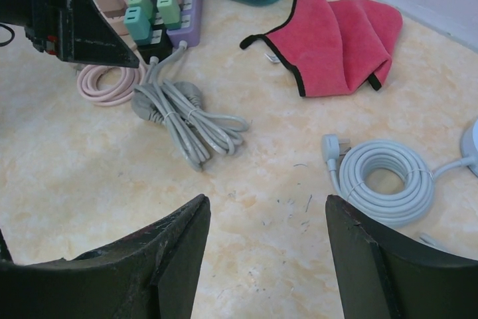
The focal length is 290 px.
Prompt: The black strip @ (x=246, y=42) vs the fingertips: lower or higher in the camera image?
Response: higher

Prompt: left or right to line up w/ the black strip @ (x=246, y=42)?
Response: left

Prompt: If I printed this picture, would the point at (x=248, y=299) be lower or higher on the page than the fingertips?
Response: lower

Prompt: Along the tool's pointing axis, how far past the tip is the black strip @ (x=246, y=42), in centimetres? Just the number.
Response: 40.5

